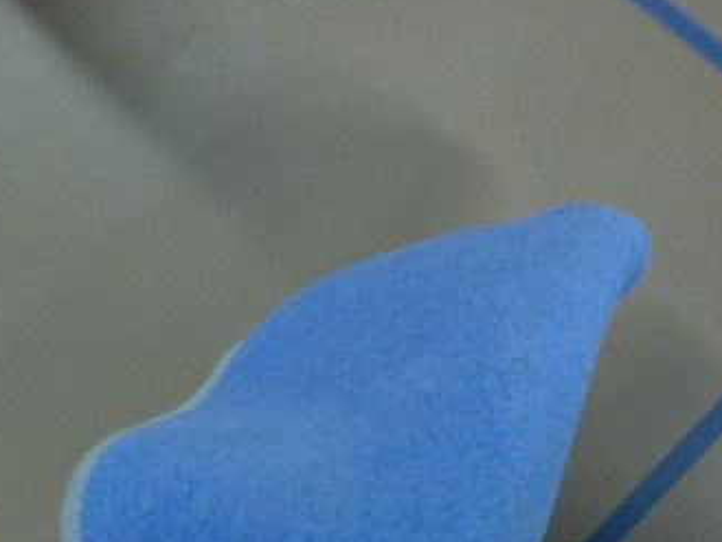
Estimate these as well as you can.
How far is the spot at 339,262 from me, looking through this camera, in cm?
The spot at 339,262 sits 45.8 cm from the camera.
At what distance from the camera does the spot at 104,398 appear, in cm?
The distance between the lens and the spot at 104,398 is 46.5 cm.
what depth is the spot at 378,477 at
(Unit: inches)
The z-distance from the camera to the spot at 378,477 is 7.5 in.
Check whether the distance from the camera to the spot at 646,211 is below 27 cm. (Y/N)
N
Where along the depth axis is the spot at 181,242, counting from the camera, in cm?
The spot at 181,242 has a depth from the camera of 46.2 cm.
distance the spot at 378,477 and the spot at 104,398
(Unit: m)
Measured point to point, the spot at 378,477 and the spot at 104,398 are 0.301 m apart.
